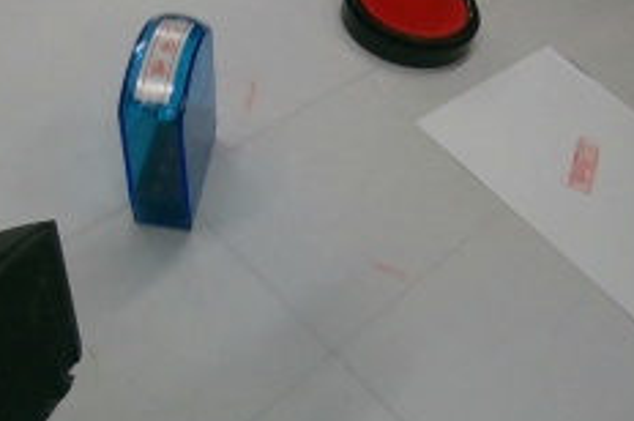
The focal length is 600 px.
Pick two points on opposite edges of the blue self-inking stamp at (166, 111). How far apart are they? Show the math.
Actual span ≈ 6.9 cm
Edges: (166, 15), (166, 225)
Span in the image = 225 − 15 = 210 px
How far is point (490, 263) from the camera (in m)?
0.233
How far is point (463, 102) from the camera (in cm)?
27.7
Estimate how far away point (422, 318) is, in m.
0.215
